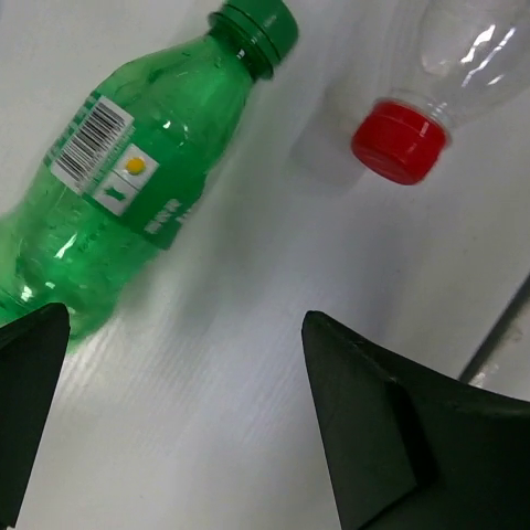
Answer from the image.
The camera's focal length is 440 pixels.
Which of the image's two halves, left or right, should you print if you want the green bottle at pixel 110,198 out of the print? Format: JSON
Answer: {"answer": "right"}
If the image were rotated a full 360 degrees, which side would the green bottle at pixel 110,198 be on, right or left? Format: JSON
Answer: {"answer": "left"}
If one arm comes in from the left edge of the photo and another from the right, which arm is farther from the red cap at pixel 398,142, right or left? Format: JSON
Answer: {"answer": "left"}
